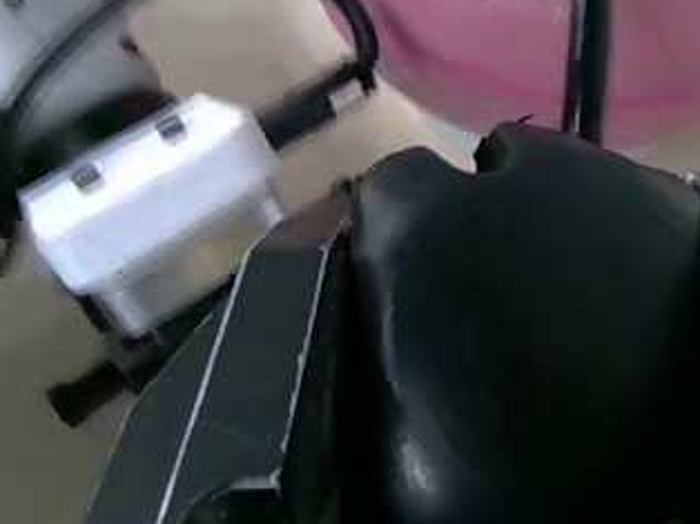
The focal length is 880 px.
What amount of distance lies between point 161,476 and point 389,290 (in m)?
0.023

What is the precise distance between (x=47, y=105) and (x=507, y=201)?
18.2 centimetres

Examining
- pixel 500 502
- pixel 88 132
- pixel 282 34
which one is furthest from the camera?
pixel 282 34

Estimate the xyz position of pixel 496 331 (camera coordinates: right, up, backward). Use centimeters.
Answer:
(1.2, -0.6, -7.2)

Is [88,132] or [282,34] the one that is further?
[282,34]

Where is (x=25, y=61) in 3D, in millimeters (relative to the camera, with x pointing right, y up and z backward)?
(-87, 54, -237)

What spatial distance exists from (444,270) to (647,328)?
0.059ft

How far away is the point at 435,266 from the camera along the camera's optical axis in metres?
0.075

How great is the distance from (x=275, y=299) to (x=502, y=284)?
1.9 cm

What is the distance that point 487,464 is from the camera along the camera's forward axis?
0.224ft

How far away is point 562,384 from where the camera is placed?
0.232 ft

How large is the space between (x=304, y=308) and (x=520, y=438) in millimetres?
20

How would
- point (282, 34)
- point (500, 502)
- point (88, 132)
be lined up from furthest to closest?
point (282, 34) > point (88, 132) > point (500, 502)

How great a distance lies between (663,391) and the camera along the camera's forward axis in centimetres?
7.2

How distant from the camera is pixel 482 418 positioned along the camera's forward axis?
0.227 ft

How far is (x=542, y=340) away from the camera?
0.237 feet

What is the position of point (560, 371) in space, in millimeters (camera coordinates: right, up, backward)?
(17, -9, -71)

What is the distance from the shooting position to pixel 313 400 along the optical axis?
67mm

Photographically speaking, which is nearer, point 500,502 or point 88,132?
point 500,502

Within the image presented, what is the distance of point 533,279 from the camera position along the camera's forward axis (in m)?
0.075

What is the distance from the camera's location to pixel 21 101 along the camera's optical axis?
230 millimetres
